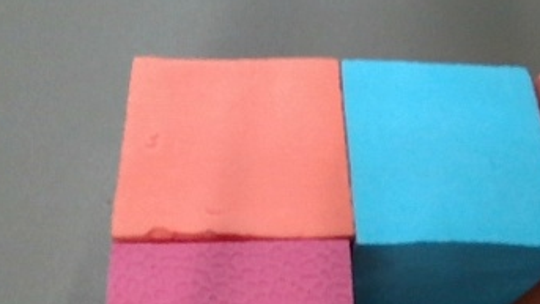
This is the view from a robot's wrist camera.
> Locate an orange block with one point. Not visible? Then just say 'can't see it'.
(x=235, y=145)
